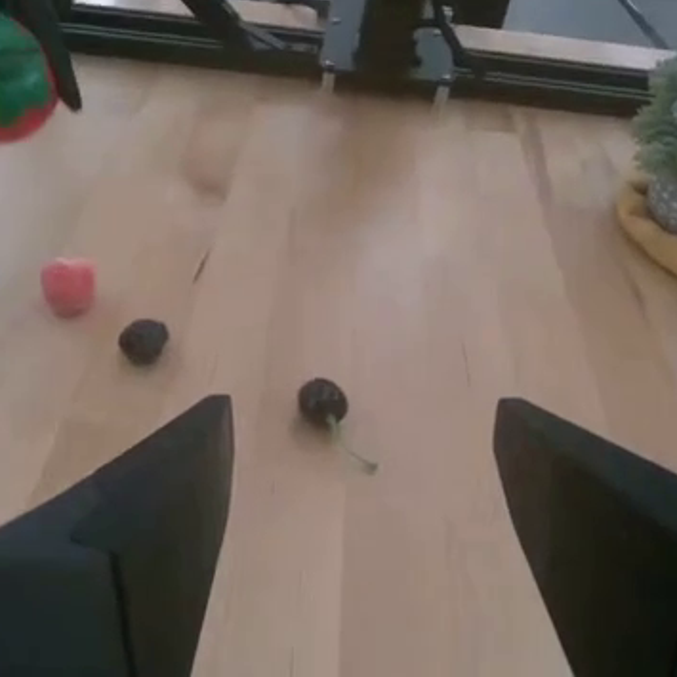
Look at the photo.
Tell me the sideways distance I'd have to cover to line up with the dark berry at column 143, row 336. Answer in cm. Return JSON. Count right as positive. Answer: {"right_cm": -10.0}
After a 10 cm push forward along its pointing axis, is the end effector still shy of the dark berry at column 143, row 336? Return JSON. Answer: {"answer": true}
